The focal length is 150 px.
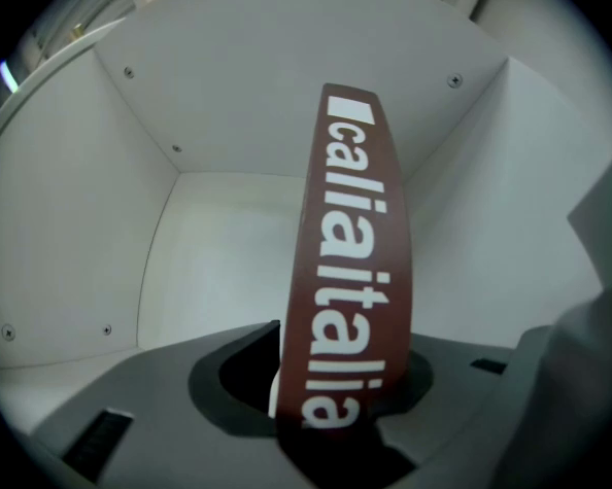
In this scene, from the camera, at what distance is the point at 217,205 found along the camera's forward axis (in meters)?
0.209

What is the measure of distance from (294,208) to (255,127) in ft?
0.374

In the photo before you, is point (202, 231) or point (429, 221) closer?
point (429, 221)

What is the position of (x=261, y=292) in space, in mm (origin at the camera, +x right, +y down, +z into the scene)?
(-56, 61, 187)

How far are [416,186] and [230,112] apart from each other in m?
0.245

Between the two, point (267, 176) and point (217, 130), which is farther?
point (267, 176)

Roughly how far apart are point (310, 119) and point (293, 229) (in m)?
0.132

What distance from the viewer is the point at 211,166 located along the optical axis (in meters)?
0.207

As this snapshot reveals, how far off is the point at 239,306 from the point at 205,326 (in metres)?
0.061

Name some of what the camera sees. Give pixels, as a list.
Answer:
- book (350, 256)

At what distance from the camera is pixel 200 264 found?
0.623 feet

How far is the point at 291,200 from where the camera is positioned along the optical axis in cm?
21.7

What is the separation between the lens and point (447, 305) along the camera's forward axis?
11.6cm

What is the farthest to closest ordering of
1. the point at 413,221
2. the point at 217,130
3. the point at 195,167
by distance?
the point at 195,167 → the point at 413,221 → the point at 217,130

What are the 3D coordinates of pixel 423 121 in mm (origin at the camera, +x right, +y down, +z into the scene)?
(121, -127, 110)

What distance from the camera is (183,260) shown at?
0.189 metres

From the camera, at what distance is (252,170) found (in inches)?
8.50

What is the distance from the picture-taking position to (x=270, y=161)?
0.197m
